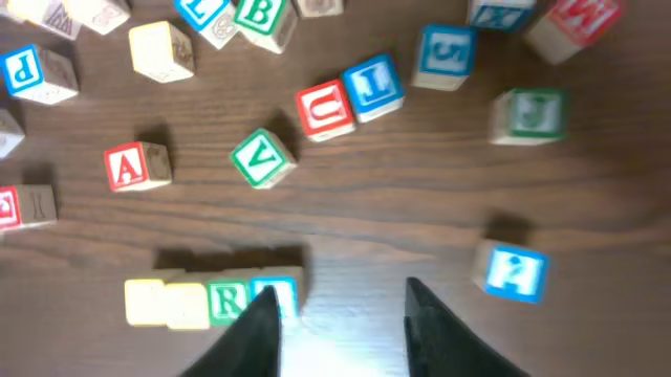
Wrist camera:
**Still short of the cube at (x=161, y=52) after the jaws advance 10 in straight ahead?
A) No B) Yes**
A)

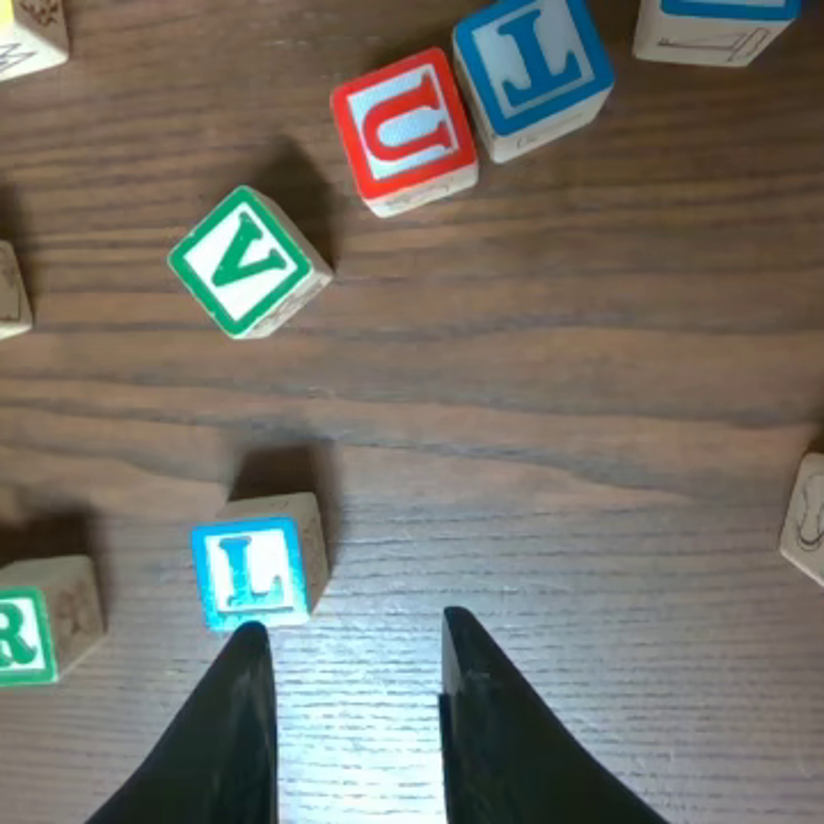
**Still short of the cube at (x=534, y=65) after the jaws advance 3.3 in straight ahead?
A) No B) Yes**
B)

